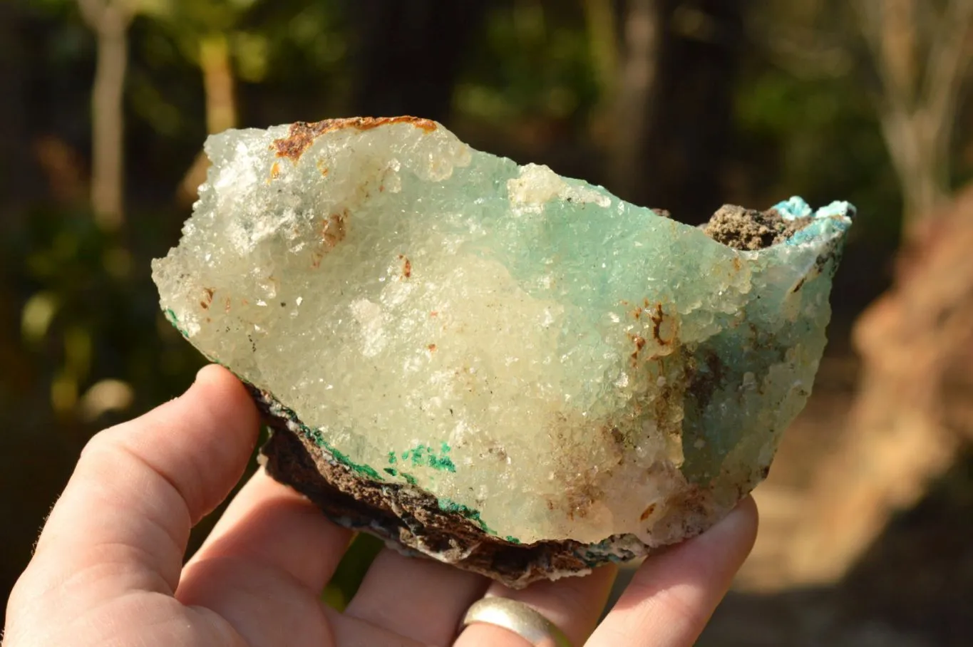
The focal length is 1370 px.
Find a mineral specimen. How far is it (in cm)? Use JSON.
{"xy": [498, 341], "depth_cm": 24.6}
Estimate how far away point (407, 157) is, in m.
0.252
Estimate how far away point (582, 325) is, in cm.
24.5
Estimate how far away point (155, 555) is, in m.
0.241
